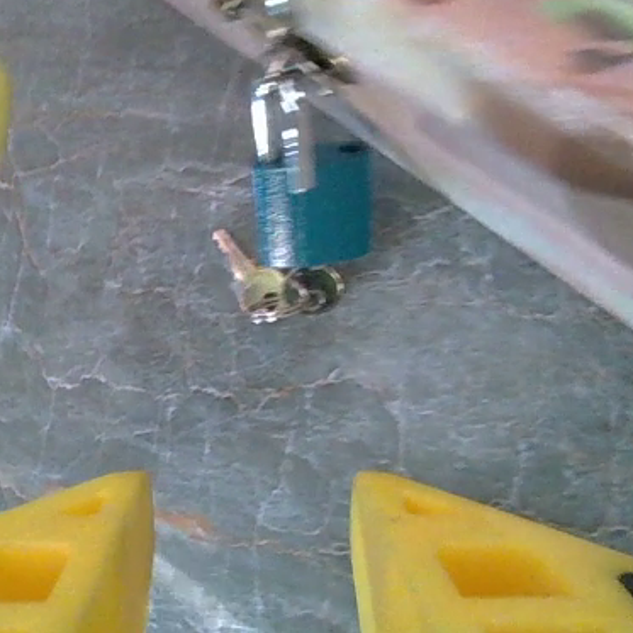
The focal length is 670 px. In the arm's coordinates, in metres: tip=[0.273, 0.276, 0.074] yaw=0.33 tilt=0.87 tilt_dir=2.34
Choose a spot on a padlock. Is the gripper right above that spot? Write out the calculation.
Padlock: pixel (309, 218)
Going straight down, the gripper lands at: (374, 490)
Offset right in the picture ≈ -0.003 m
Offset up in the picture ≈ 0.055 m
Picture right, in the arm's axes = (cos(yaw), sin(yaw)) = (cos(0.33), sin(0.33)) = (0.946, 0.324)
Picture up, in the arm's axes = (-sin(yaw), cos(yaw)) = (-0.324, 0.946)
Move = offset right × picture right + offset up × picture up = -0.003 × (0.946, 0.324) + 0.055 × (-0.324, 0.946) = (-0.021, 0.051) m
Target = tip + move = (0.273, 0.276) + (-0.021, 0.051) = (0.252, 0.327) m
Distance to move = √((-0.021)² + 0.051²) = 0.055 m
Lined up (within 0.02 m)? 0.055 ≥ 0.02, so no
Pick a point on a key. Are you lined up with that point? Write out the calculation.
Key: pixel (268, 297)
Going straight down, the gripper lands at: (374, 490)
Offset right in the picture ≈ -0.024 m
Offset up in the picture ≈ 0.045 m
Picture right, in the arm's axes = (cos(yaw), sin(yaw)) = (cos(0.33), sin(0.33)) = (0.946, 0.324)
Picture up, in the arm's axes = (-sin(yaw), cos(yaw)) = (-0.324, 0.946)
Move = offset right × picture right + offset up × picture up = -0.024 × (0.946, 0.324) + 0.045 × (-0.324, 0.946) = (-0.037, 0.035) m
Target = tip + move = (0.273, 0.276) + (-0.037, 0.035) = (0.236, 0.311) m
Distance to move = √((-0.037)² + 0.035²) = 0.051 m
Lined up (within 0.02 m)? 0.051 ≥ 0.02, so no
